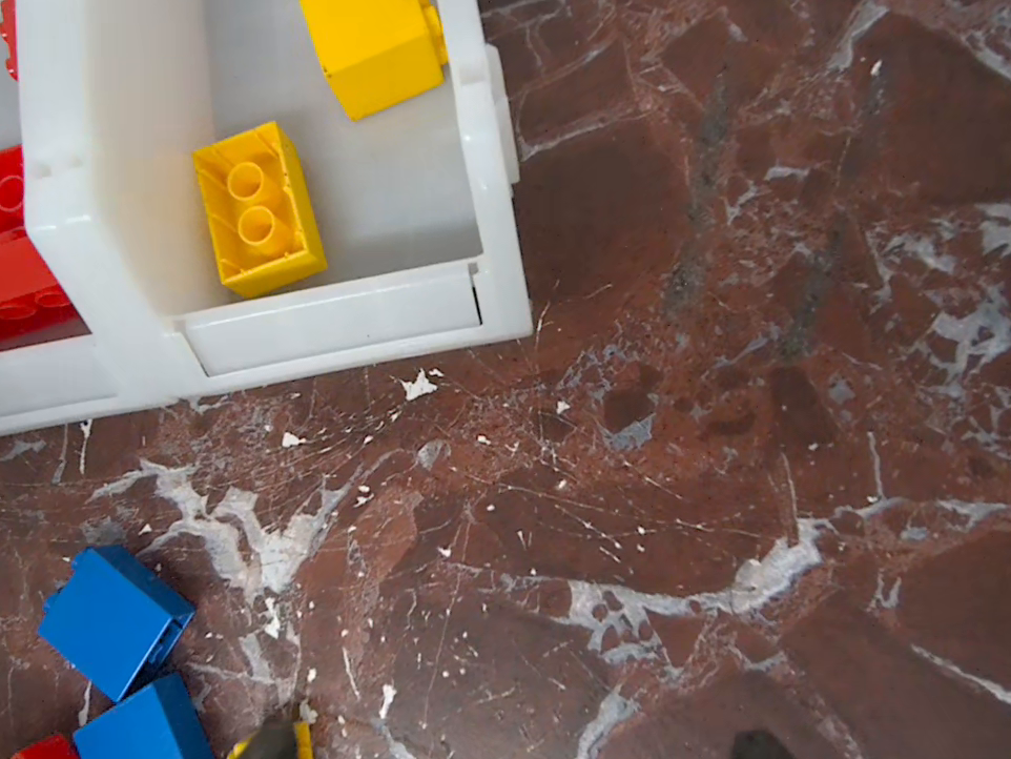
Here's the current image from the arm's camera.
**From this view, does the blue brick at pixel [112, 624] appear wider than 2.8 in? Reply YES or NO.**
NO.

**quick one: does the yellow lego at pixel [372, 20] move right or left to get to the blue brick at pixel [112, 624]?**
Left.

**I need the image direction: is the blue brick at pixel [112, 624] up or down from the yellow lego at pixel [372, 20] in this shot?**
Down.

